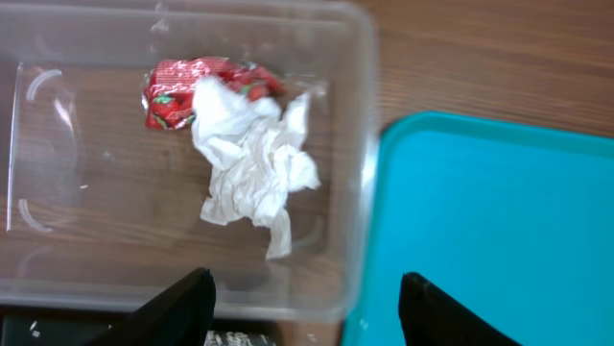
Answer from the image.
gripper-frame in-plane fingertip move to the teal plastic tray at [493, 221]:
right by 16.2 centimeters and down by 8.4 centimeters
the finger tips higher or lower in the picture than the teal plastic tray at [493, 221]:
lower
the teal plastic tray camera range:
27.0 centimeters
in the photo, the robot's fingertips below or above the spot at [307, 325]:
above
